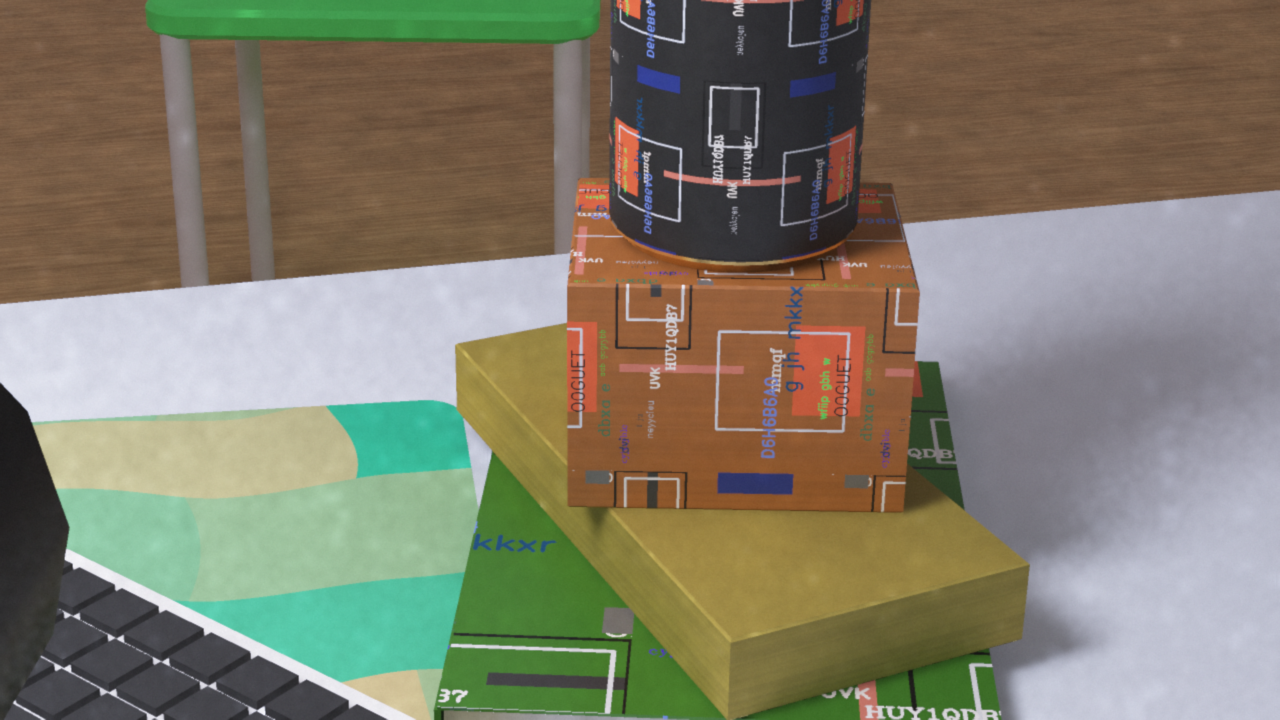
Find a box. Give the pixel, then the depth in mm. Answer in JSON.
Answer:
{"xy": [740, 372], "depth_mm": 623}

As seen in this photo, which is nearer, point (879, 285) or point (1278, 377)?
point (879, 285)

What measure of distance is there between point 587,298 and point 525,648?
0.337 feet

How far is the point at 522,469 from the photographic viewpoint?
706 millimetres

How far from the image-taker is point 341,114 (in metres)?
3.164

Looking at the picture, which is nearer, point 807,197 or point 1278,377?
point 807,197

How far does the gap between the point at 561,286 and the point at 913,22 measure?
111.11 inches

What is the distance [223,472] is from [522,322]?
6.15 inches

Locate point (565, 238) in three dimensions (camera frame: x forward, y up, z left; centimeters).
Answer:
(217.3, 12.2, 7.5)

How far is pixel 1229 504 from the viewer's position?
726mm

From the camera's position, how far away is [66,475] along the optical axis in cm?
73.2

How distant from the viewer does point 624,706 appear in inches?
23.60

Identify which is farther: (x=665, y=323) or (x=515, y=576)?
(x=515, y=576)

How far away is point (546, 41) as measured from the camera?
81.87 inches

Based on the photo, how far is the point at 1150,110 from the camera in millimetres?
3228

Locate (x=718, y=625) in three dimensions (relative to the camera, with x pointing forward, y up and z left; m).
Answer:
(0.588, -0.072, -0.021)

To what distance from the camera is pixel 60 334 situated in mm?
832

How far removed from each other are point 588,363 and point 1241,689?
212 mm
